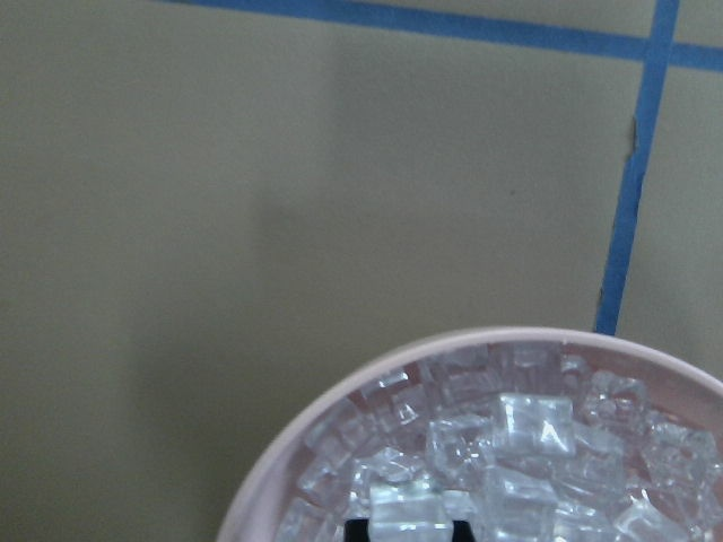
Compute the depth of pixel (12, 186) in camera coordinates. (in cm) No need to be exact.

about 26cm

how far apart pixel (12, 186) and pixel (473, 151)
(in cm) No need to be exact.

about 23cm

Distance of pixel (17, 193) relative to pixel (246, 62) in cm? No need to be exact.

about 13cm

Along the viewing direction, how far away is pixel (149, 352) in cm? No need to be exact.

about 27cm

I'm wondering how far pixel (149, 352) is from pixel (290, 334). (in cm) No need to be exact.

about 7cm

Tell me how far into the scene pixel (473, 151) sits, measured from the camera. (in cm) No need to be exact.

about 26cm

